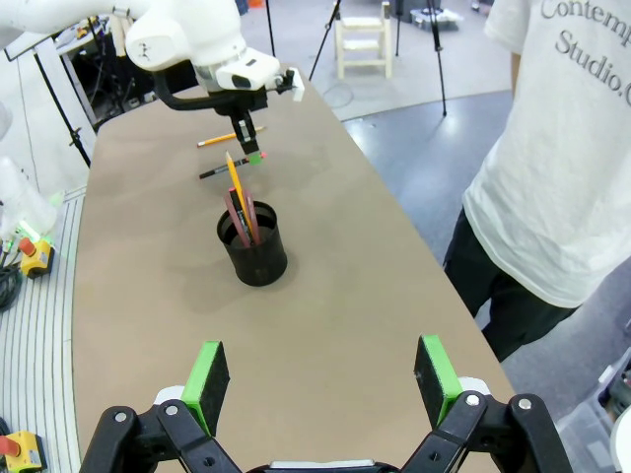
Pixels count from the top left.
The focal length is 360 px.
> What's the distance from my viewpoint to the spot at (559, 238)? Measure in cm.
Estimated at 47.0 centimeters.
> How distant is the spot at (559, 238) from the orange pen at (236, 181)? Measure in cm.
approx 49.3 centimeters
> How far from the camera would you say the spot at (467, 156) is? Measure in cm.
Approximately 205.9 centimeters.
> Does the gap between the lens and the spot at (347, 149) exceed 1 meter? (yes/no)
No
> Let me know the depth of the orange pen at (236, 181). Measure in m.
The camera is 0.467 meters from the orange pen at (236, 181).
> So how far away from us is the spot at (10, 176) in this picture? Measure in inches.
It's about 26.0 inches away.
